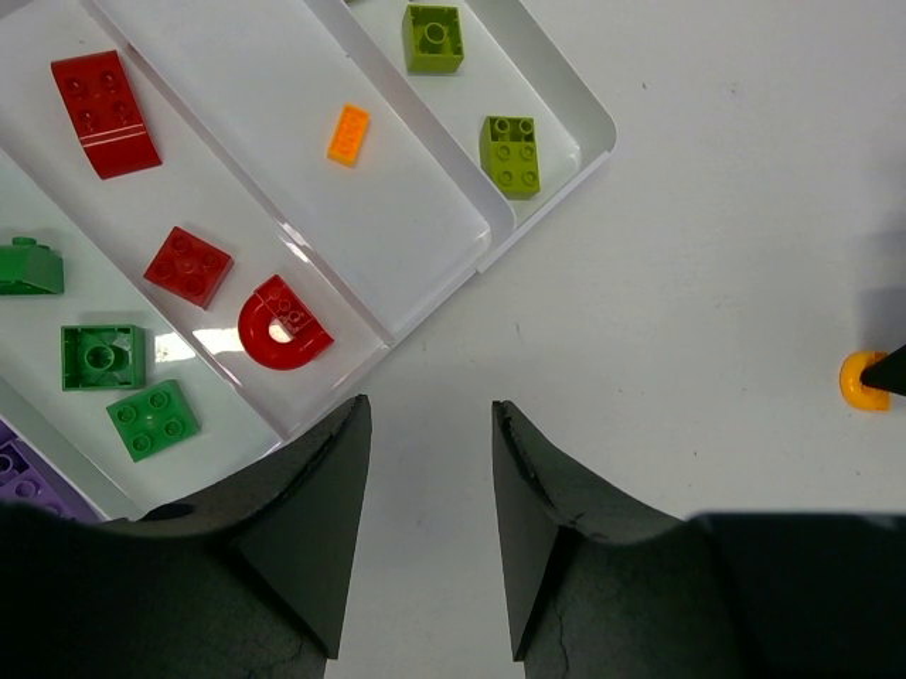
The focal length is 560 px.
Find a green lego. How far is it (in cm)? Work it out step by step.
Location: (152, 420)
Edges: (141, 392), (166, 446)
Apparent size = √((166 - 141)² + (446 - 392)²) = 60 px
Real size ≈ 3.0 cm
Distance = focal length · real size / apparent size = 560 · 3.0 / 60 = 28.0 cm
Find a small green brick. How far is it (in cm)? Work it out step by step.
Location: (432, 34)
Edges: (404, 38), (462, 38)
Apparent size = 462 - 404 = 58 px
Real size ≈ 3.6 cm
Distance = focal length · real size / apparent size = 560 · 3.6 / 58 = 34.8 cm
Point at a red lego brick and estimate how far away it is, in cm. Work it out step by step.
Location: (102, 106)
Edges: (73, 126), (135, 102)
Apparent size = √((135 - 73)² + (126 - 102)²) = 66 px
Real size ≈ 3.2 cm
Distance = focal length · real size / apparent size = 560 · 3.2 / 66 = 27.2 cm
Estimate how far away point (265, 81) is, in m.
0.322
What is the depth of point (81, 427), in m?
0.286
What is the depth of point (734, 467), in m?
0.405
